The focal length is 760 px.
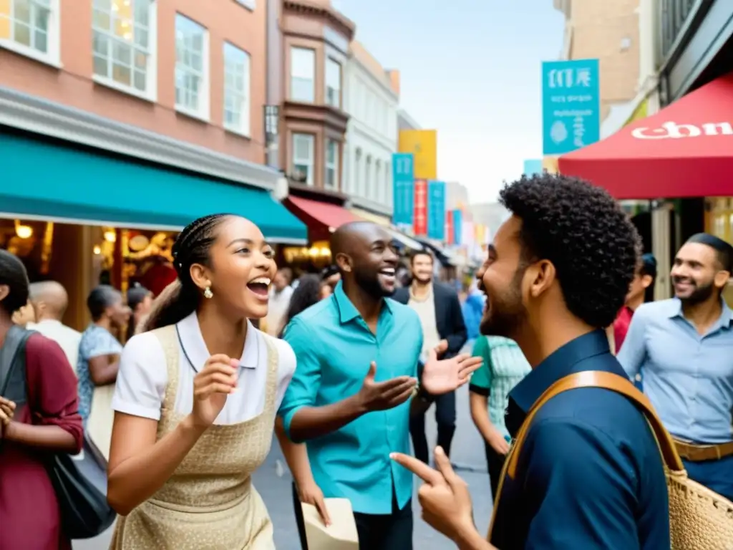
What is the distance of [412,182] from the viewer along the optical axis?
101 feet

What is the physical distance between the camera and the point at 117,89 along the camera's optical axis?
1290 cm

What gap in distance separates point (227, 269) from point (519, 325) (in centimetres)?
113

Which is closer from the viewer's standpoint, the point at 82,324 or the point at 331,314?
the point at 331,314

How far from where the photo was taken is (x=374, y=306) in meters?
3.74

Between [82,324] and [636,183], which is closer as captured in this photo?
[636,183]

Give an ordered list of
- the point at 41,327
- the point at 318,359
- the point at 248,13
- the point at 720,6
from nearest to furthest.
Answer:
the point at 318,359
the point at 41,327
the point at 720,6
the point at 248,13

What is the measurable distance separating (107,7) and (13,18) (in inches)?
101

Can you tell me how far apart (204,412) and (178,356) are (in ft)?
1.31

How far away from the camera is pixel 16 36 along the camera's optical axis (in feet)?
34.4

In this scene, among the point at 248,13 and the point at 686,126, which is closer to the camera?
the point at 686,126

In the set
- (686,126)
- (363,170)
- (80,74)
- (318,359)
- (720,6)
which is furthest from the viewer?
(363,170)

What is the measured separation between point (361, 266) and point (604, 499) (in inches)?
98.2

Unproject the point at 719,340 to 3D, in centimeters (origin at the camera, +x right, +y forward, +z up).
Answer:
(192, 413, -36)

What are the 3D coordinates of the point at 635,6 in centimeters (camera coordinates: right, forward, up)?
(891, 2523, 891)

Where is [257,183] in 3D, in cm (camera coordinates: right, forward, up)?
(-261, 1822, 219)

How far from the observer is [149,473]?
7.12 ft

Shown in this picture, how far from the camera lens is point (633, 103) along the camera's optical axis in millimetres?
15602

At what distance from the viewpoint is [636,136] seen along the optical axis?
4.27m

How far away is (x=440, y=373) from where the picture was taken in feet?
10.5

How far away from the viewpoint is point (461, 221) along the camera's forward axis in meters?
71.1

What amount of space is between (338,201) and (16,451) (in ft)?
76.8

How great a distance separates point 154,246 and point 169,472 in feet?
41.1
